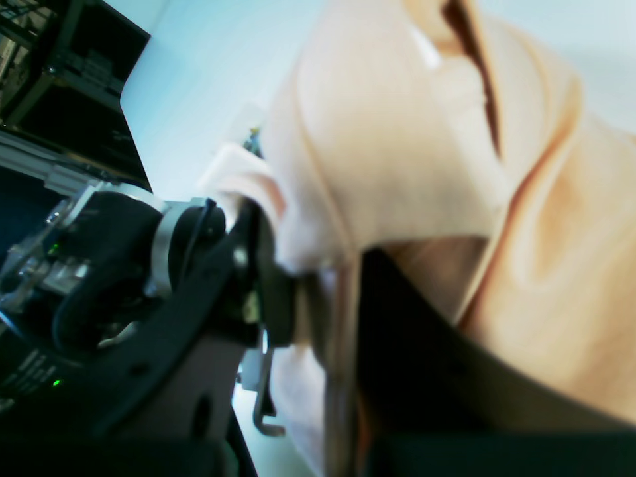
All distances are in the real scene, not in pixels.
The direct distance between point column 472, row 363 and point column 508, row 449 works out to 2.4 centimeters.
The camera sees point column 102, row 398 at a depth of 5.1 centimeters.
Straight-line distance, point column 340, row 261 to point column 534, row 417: 4.7 centimeters.
